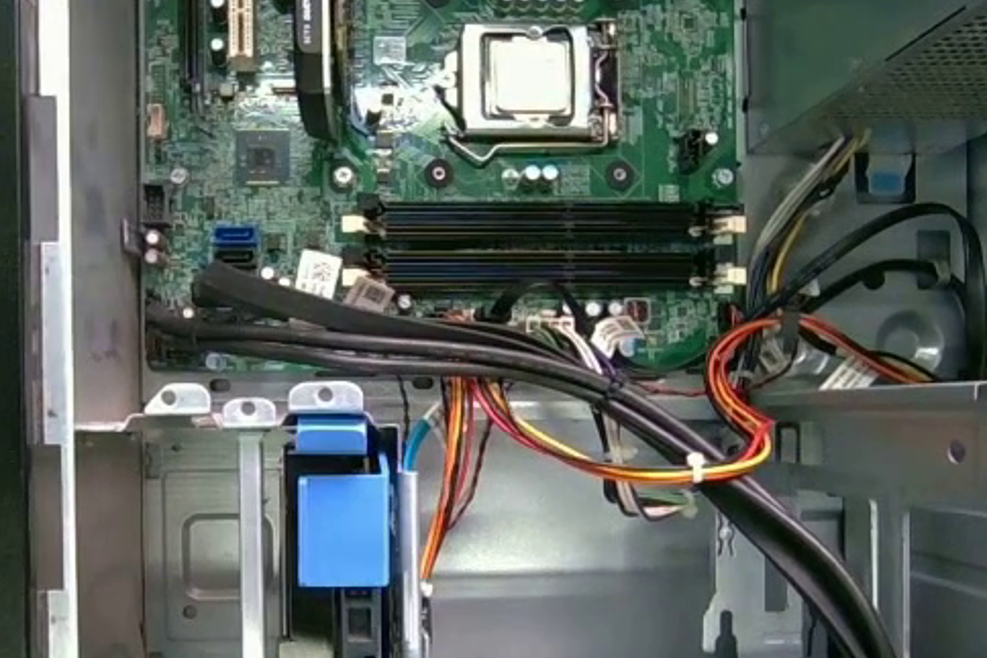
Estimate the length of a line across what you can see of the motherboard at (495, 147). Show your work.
Physical size ≈ 24.7 cm
Opposite edges: (141, 147), (735, 147)
Size in the image = 735 - 141 = 594 px
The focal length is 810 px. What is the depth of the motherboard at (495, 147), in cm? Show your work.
Distance = focal length × physical size / size in the image = 810 × 24.7 / 594 = 33.7 cm
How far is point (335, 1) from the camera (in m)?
0.261
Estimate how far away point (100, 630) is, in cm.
27.0
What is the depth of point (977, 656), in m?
0.268
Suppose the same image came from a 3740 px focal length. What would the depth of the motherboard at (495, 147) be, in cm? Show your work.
Distance = focal length × physical size / size in the image = 3740 × 24.7 / 594 = 155.5 cm
